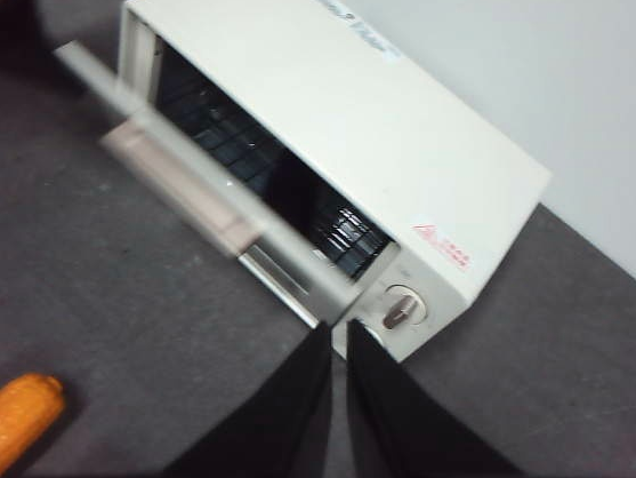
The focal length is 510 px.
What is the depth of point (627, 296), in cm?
75.6
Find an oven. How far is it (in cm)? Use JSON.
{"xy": [339, 77], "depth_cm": 45.7}
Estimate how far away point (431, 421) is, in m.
0.076
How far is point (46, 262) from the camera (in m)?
0.472
